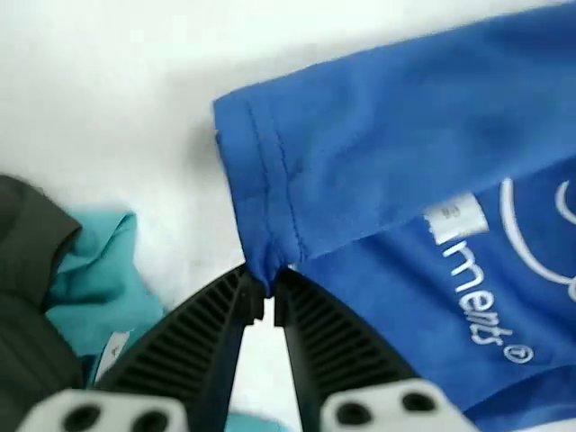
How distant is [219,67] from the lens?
0.548 feet

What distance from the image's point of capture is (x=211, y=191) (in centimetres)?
18.6

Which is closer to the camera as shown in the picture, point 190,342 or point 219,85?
point 190,342

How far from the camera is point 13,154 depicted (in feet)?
0.59

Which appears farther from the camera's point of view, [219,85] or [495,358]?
[495,358]

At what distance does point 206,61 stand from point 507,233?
15.3 centimetres

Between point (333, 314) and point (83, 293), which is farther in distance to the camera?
point (83, 293)

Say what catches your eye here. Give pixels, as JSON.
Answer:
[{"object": "blue shirt", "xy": [359, 161]}]

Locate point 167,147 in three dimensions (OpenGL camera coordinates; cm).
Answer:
(-5.3, 3.0, -17.9)

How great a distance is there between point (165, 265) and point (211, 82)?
90mm

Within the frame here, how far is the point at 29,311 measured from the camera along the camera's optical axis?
17.2cm

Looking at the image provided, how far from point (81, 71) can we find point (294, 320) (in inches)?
5.47

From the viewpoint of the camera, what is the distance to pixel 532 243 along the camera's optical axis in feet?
0.62

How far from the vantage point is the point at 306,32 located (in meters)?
0.16

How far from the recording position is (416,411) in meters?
0.07

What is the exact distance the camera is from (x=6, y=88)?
17.2cm

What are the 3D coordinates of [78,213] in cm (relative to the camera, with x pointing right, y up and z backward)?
(-9.4, 0.1, -18.4)

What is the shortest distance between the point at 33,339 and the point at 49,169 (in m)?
0.07
